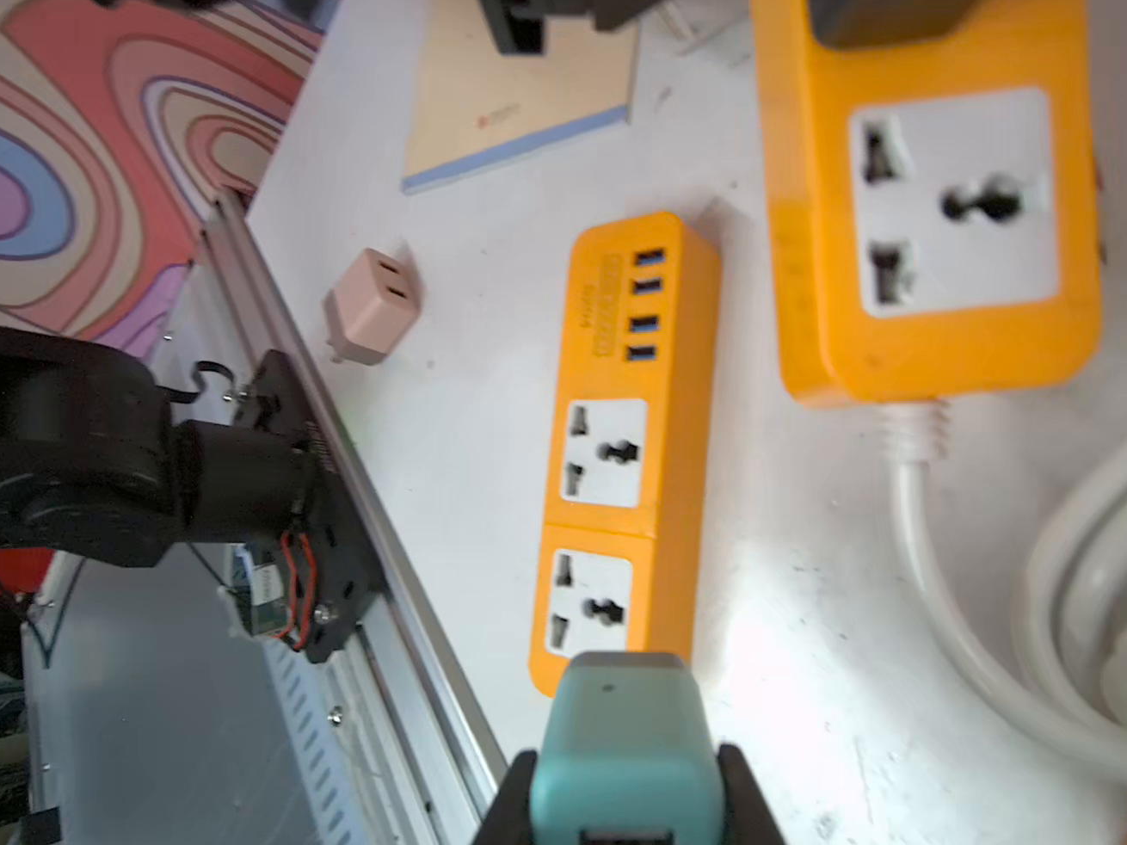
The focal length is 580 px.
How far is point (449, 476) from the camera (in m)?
0.288
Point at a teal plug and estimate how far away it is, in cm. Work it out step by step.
Position in the image: (626, 784)
Edges: (530, 810), (723, 812)
Span in pixels = √((723 - 530)² + (812 - 810)²) = 193 px
Real span ≈ 2.4 cm
Depth = focal length · real span / span in pixels = 580 · 2.4 / 193 = 7.2 cm
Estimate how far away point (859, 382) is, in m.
0.103
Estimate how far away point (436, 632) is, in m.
0.282
